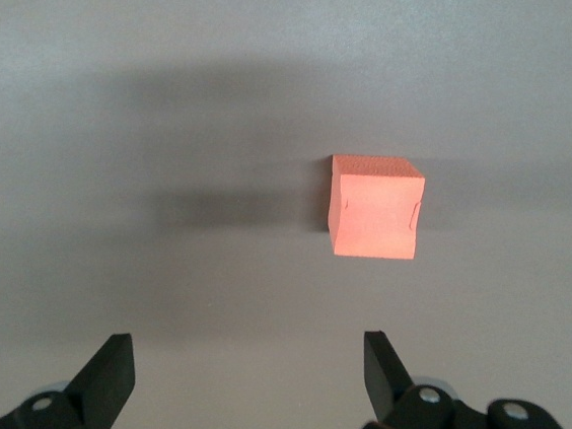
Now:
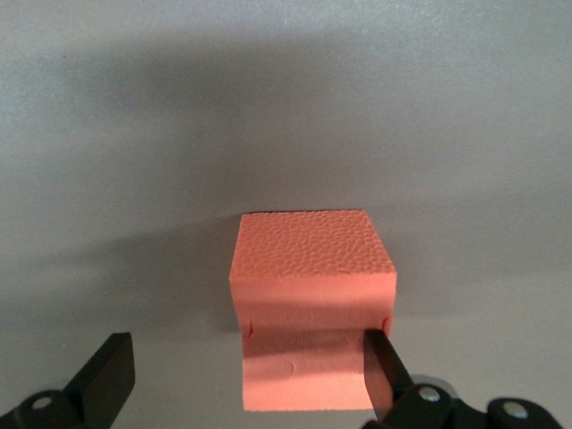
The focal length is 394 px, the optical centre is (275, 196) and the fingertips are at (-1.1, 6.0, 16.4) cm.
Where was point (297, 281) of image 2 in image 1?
[374, 179]
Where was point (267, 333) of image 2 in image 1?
[355, 207]
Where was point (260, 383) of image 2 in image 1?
[348, 238]
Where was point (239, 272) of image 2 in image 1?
[343, 173]
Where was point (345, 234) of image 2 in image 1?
[395, 165]
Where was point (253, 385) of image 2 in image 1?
[344, 239]
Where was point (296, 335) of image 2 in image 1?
[370, 209]
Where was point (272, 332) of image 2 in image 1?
[357, 206]
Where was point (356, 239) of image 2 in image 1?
[402, 167]
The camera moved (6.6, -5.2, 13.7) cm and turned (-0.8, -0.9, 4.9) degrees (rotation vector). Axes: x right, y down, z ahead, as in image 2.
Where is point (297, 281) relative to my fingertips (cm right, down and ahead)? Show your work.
Same point in image 1: (374, 179)
Lens distortion: small
Corrected for the turn = (374, 179) rotated by (0.8, 0.9, -4.9) degrees = (379, 165)
Shift in y = 165 - 281 = -116 px
Pixels from centre = 165 - 196 = -31 px
Depth = (focal length × move down - pixels from centre × move ahead) / shift = (394 × (-5.2) - (-31) × 13.7) / (-116) = (-2048.8 - (-424.7)) / (-116) = -1624.1 / (-116) = 14.0 cm
Right of the camera = (x - centre x) × depth / focal length = (297 - 275) × 14.0 / 394 = 0.8 cm
Down from the camera = (y - centre y) × depth / focal length = (281 - 196) × 14.0 / 394 = 3.0 cm
From the fingertips = (right, down, depth) - fingertips = (0.8, 3.0, 14.0) - (-1.1, 6.0, 16.4) = (1.9, -3.0, -2.4) cm
Is that point where the fingertips would close? no
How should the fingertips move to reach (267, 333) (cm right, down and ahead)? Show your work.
Same point in image 1: (355, 207)
Lens distortion: small
Corrected for the turn = (355, 207) rotated by (0.8, 0.9, -4.9) degrees = (362, 194)
Shift in y = 194 - 333 = -139 px
Pixels from centre = 194 - 196 = -2 px
Depth = (focal length × move down - pixels from centre × move ahead) / shift = (394 × (-5.2) - (-2) × 13.7) / (-139) = (-2048.8 - (-27.4)) / (-139) = -2021.4 / (-139) = 14.5 cm
Right of the camera = (x - centre x) × depth / focal length = (267 - 275) × 14.5 / 394 = -0.3 cm
Down from the camera = (y - centre y) × depth / focal length = (333 - 196) × 14.5 / 394 = 5.0 cm
From the fingertips = (right, down, depth) - fingertips = (-0.3, 5.0, 14.5) - (-1.1, 6.0, 16.4) = (0.8, -1.0, -1.9) cm
Is that point where the fingertips would close? maybe
